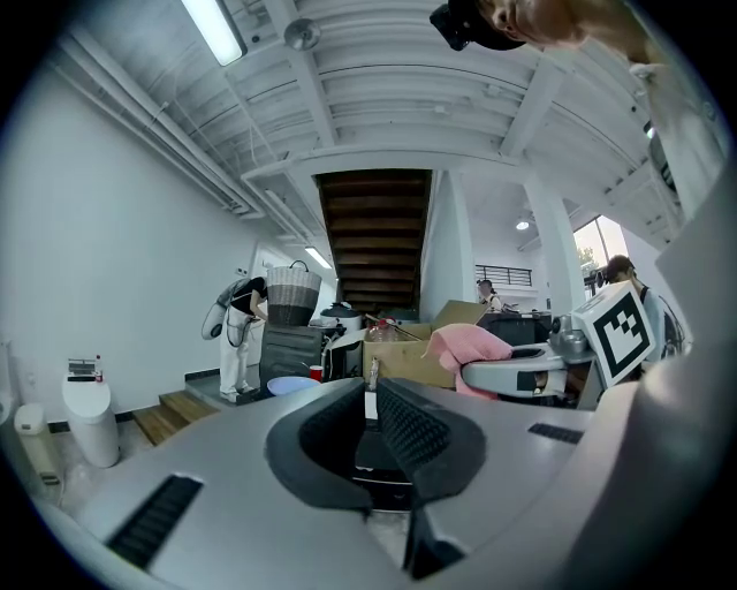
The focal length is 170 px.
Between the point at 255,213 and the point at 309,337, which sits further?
the point at 255,213

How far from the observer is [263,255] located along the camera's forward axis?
8.556 ft

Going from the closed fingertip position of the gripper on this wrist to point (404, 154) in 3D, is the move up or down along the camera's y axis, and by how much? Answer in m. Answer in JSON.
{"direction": "up", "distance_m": 1.299}

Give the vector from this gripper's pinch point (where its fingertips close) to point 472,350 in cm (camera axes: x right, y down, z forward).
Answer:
(10.2, 0.8, 5.8)

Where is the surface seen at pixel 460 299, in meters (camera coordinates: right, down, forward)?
(0.689, 0.034, 1.256)

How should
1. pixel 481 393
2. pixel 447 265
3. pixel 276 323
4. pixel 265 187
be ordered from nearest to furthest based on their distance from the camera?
1. pixel 481 393
2. pixel 276 323
3. pixel 447 265
4. pixel 265 187

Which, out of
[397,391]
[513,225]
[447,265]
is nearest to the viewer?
[397,391]

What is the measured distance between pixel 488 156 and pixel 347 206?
1562mm

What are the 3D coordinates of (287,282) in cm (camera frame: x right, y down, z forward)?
(-58.5, -8.3, 114.5)

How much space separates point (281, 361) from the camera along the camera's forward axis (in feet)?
3.783

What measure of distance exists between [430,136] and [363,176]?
31.72 inches

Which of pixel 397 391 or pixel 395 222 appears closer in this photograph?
pixel 397 391

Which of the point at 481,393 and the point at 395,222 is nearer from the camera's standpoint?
the point at 481,393

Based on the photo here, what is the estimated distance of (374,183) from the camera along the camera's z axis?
5.556ft

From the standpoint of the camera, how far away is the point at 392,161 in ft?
4.531

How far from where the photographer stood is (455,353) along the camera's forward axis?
0.172 metres

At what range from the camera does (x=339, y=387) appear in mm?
91

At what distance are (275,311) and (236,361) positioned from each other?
85.4 centimetres

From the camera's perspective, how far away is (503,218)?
2265 millimetres

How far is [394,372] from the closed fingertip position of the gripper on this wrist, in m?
0.920

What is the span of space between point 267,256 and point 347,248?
4.934ft

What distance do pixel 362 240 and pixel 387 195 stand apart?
0.683 meters

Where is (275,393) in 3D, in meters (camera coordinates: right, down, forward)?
(-0.411, 0.429, 0.638)

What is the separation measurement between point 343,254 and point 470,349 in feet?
8.233

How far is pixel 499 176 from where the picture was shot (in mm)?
1306

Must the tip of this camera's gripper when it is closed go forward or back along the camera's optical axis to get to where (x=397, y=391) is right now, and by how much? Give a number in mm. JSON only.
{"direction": "back", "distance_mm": 22}

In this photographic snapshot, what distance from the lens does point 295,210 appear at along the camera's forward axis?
7.713ft
